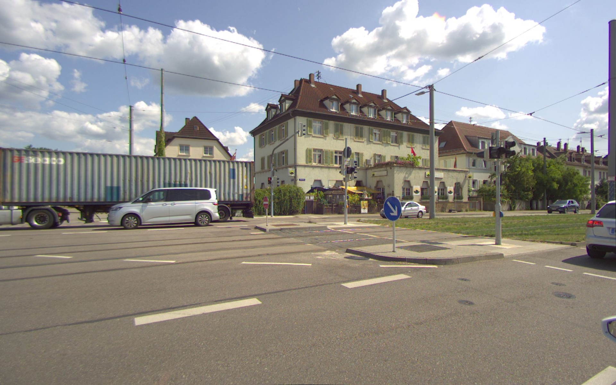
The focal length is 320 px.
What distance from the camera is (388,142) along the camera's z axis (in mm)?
39482

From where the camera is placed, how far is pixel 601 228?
7.03 metres

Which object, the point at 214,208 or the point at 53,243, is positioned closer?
the point at 53,243

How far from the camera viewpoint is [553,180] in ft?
162

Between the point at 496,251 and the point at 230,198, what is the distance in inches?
591

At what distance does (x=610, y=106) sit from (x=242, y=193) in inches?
729

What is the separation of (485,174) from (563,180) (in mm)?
13338

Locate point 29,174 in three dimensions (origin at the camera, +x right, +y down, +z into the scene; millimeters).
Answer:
(-13267, -941, 14925)

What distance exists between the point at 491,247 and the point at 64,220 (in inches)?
732

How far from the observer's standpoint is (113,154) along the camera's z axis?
16589mm

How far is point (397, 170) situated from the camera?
112 ft

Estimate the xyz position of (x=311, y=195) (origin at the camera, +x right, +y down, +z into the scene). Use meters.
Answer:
(0.09, 0.08, 29.87)

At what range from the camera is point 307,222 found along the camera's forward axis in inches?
602

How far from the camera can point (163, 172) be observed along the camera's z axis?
17686mm

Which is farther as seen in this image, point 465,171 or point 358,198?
point 465,171

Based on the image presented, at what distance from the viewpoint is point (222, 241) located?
10.2 meters

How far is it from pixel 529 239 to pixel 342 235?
6.32 metres

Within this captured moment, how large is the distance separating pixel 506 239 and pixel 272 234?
323 inches

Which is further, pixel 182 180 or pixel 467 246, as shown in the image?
pixel 182 180

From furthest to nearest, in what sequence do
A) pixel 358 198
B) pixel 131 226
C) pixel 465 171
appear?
pixel 465 171
pixel 358 198
pixel 131 226

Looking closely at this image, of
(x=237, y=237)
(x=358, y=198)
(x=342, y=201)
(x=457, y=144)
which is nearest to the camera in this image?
(x=237, y=237)

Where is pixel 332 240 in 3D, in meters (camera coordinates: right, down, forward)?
(0.74, 1.43, 10.39)

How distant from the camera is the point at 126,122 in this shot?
91.2ft
